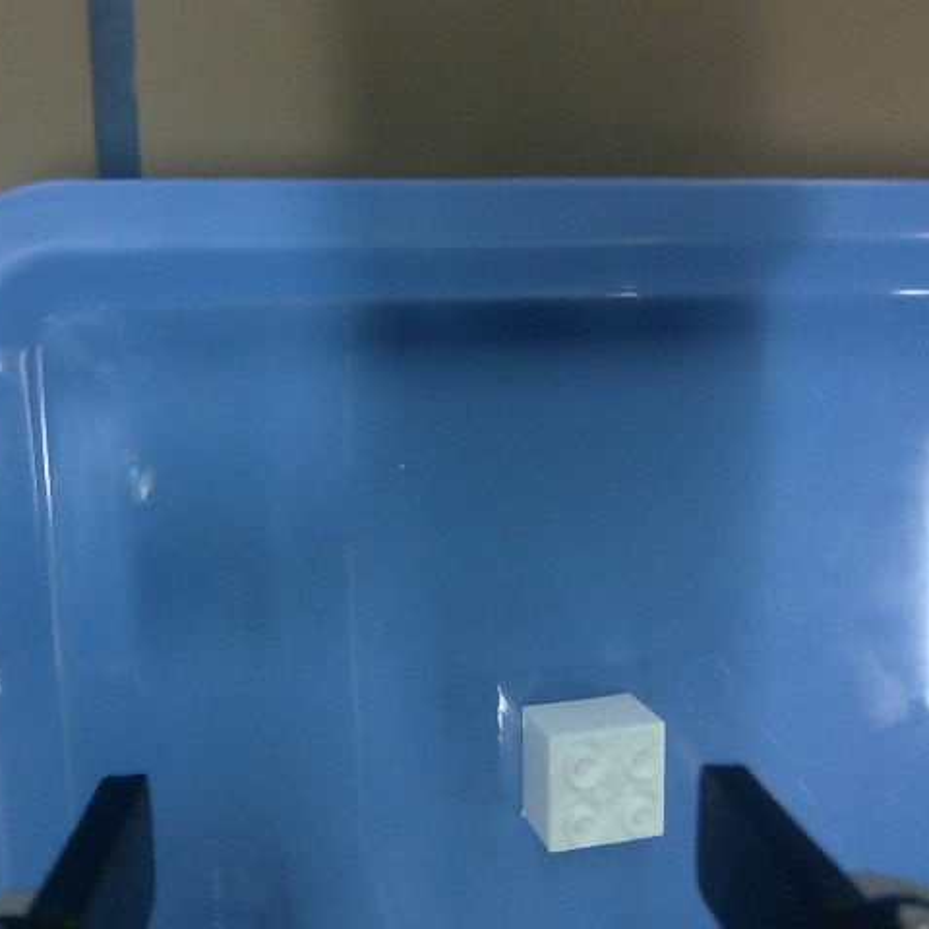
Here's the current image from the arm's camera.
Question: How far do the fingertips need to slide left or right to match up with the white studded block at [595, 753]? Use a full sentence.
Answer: Measured sideways from the fingers, the position of the white studded block at [595, 753] is 2 in to the right.

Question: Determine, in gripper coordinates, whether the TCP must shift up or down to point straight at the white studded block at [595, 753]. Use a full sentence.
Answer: In the gripper frame, pointing straight at the white studded block at [595, 753] requires the gripper to move down.

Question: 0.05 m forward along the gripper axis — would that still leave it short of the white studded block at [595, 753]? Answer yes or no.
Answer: Yes

